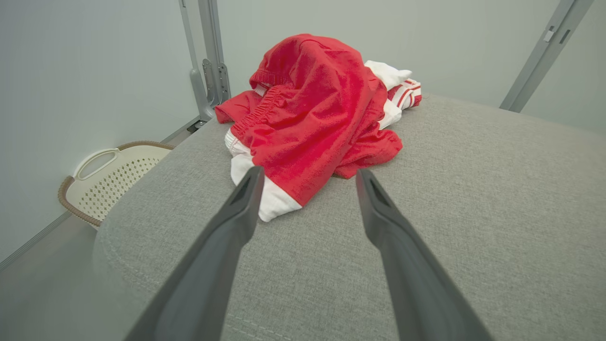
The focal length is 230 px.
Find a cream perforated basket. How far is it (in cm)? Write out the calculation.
Location: (119, 174)
Edge pixels: (72, 213), (140, 141)
Size in pixels = √((140 − 72)² + (213 − 141)²) = 99 px
Actual size ≈ 20.9 cm
Depth = focal length × actual size ÷ size in pixels = 230 × 20.9 ÷ 99 = 48.6 cm
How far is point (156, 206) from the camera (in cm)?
20.5
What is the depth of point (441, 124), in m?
0.317
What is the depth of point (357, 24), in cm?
58.7
